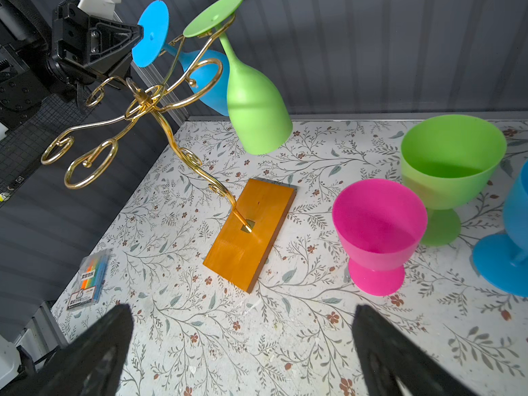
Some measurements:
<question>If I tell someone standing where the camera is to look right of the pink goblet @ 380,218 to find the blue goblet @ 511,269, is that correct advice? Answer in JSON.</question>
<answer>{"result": "yes"}</answer>
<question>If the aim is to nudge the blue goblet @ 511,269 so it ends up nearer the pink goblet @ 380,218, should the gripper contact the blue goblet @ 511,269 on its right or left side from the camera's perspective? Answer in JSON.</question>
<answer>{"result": "right"}</answer>
